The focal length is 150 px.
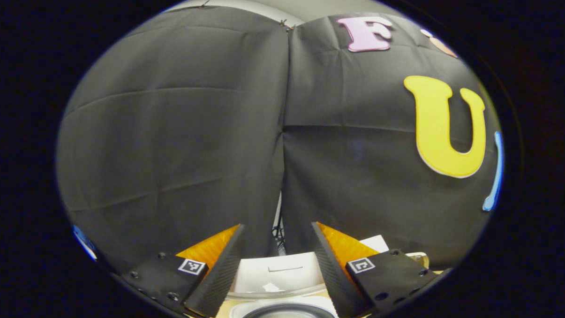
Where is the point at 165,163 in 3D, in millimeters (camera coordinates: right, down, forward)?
(-420, 16, 415)

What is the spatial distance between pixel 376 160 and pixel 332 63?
0.471 metres

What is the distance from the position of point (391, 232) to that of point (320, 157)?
1.513 ft

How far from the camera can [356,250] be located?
83 mm

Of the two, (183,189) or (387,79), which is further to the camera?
(183,189)

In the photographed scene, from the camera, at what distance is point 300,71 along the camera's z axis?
0.586m

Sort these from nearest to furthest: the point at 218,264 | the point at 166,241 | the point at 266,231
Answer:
1. the point at 218,264
2. the point at 166,241
3. the point at 266,231

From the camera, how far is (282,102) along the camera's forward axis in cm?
63.6

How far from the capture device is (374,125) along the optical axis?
417mm

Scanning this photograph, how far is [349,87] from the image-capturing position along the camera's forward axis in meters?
0.454

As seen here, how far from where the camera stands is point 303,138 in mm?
626

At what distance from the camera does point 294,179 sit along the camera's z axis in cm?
68.7

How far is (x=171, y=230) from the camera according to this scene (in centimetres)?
43.4

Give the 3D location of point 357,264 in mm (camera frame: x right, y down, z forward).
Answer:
(47, 73, 61)

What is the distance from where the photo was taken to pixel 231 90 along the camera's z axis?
1.687 ft

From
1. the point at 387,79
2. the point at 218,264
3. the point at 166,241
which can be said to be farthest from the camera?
the point at 166,241

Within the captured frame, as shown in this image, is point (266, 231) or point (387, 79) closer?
point (387, 79)

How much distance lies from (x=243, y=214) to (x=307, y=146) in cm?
44.1

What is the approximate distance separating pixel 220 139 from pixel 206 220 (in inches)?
15.35

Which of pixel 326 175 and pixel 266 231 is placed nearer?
pixel 326 175

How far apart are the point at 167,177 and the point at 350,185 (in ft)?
2.241

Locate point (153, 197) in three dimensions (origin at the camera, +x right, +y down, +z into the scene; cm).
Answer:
(-49.0, 15.9, 38.8)

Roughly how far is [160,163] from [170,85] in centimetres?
33.5
